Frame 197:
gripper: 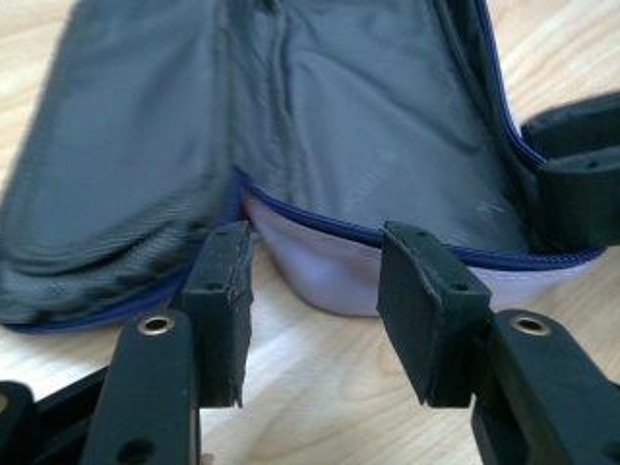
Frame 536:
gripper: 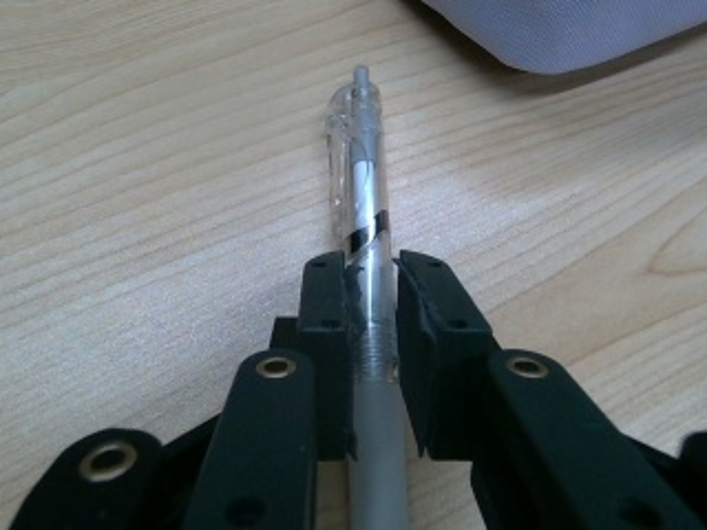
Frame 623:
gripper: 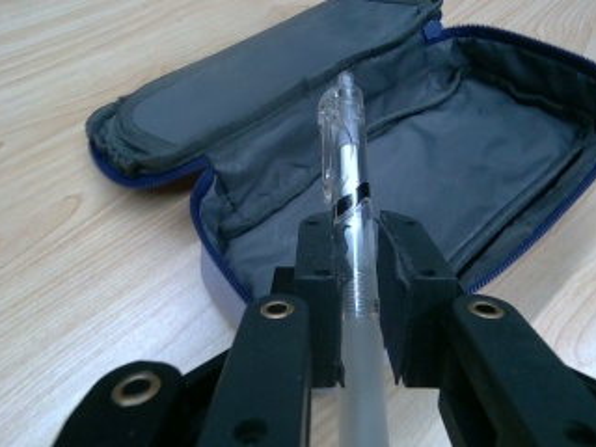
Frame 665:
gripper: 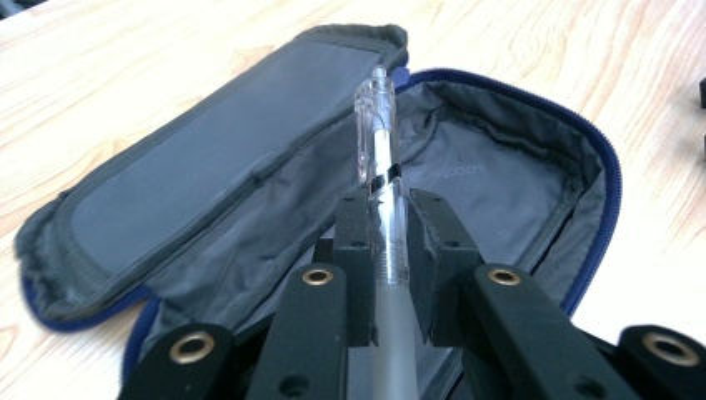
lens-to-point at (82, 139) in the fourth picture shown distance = 224 mm
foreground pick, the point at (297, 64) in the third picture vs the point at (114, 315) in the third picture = The point at (114, 315) in the third picture
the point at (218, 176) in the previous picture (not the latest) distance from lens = 194 mm
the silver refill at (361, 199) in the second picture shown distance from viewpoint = 109 mm
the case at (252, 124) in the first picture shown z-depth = 189 mm
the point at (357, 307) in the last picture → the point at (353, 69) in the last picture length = 153 mm
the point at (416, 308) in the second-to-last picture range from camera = 76 mm
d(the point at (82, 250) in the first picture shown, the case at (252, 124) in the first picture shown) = 95 mm
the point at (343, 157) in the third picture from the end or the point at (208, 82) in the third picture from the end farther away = The point at (208, 82) in the third picture from the end
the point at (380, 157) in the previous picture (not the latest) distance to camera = 222 mm
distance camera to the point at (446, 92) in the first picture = 210 mm
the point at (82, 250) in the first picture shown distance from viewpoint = 126 mm
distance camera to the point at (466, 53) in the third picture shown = 249 mm
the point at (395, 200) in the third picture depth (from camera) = 209 mm
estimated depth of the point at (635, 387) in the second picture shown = 115 mm
